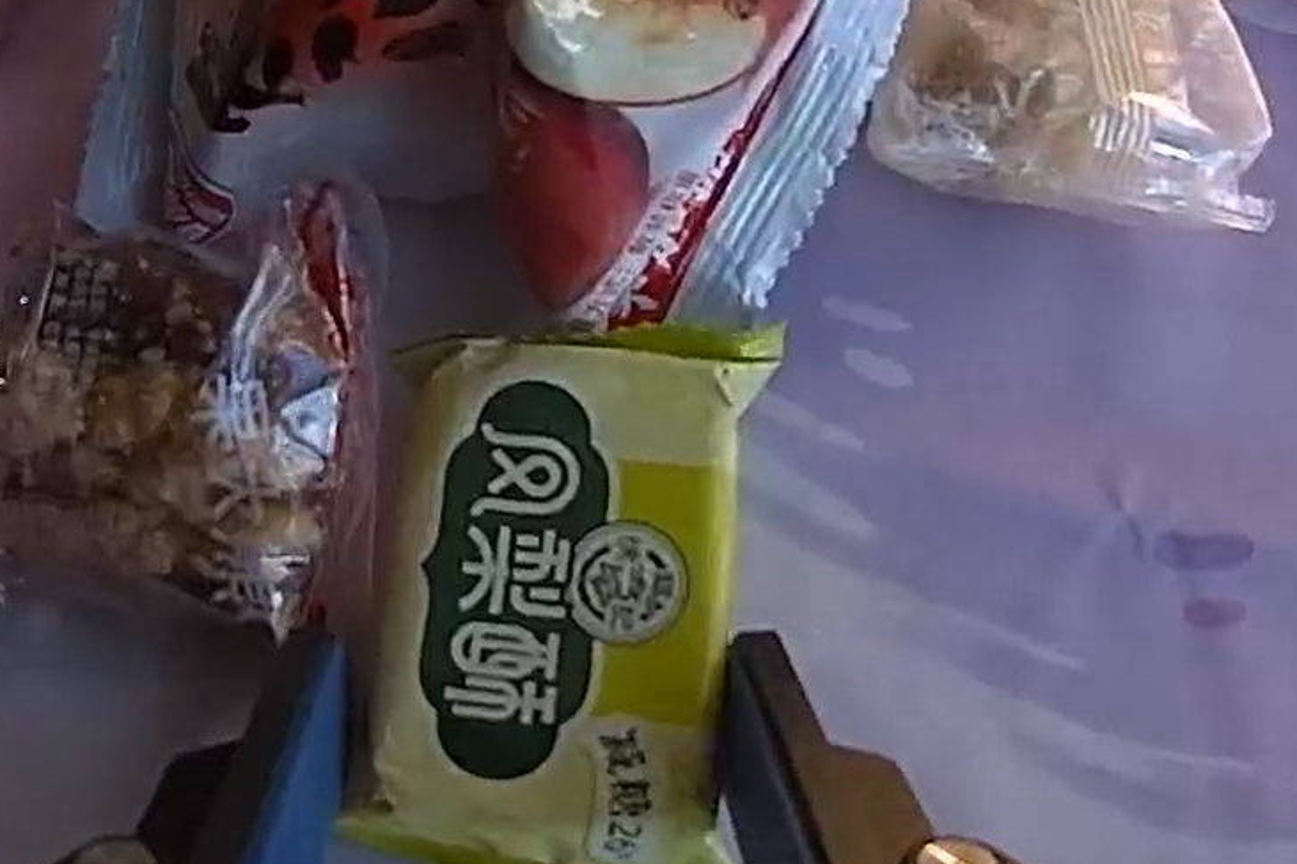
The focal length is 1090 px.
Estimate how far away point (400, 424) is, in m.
0.128
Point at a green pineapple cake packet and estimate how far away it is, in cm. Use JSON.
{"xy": [561, 612], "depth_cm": 11.5}
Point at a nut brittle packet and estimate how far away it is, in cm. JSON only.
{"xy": [155, 435], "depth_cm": 11.1}
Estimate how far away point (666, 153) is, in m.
0.116
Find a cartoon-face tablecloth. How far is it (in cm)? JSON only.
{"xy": [1235, 577], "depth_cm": 12.8}
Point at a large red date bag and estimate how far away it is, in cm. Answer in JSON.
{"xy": [510, 27], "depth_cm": 10.2}
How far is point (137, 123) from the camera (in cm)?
13.8
